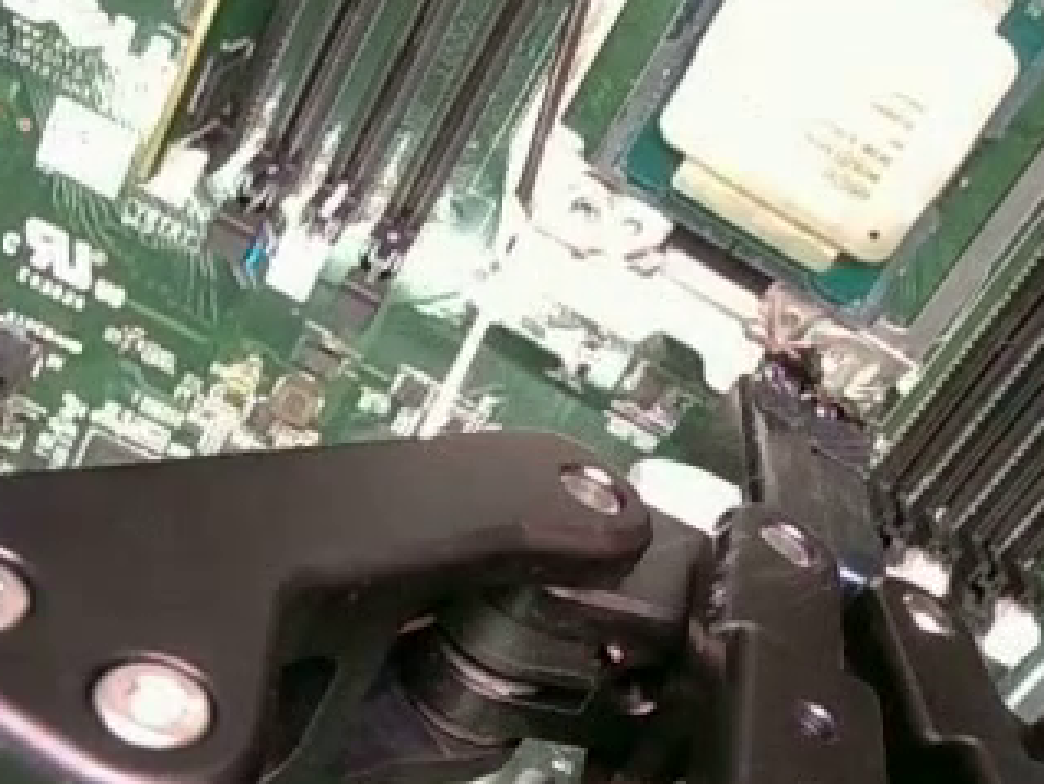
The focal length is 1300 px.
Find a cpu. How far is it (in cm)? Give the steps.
Location: (848, 63)
Endpoints: (724, 3), (959, 166)
Span in the image = sqrt((959 - 724)^2 + (166 - 3)^2) = 286 px
True span: about 4.2 cm
Depth = focal length * true span / span in the image = 1300 * 4.2 / 286 = 19.1 cm
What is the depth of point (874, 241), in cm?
20.1
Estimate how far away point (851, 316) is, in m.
0.211
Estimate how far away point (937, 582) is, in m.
0.222
